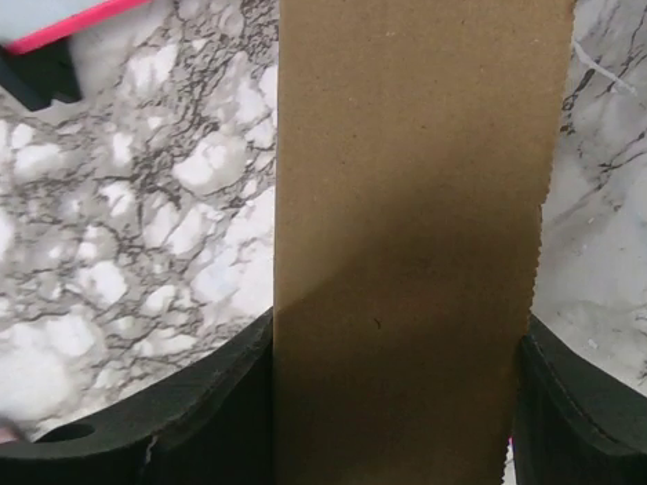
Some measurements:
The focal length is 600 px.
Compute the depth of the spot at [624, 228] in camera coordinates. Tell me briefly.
The camera is 19.4 cm from the spot at [624, 228].
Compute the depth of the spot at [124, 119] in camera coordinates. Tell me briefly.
The camera is 28.4 cm from the spot at [124, 119].
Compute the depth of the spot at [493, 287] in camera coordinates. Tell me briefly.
The camera is 11.0 cm from the spot at [493, 287].
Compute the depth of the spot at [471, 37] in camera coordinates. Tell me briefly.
The camera is 9.8 cm from the spot at [471, 37].
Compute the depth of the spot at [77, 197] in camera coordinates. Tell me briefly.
The camera is 31.0 cm from the spot at [77, 197].
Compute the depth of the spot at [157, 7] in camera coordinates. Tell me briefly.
The camera is 26.2 cm from the spot at [157, 7].
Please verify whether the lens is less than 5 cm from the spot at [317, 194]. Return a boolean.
False
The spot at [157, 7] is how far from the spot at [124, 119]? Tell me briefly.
About 5.2 cm apart.
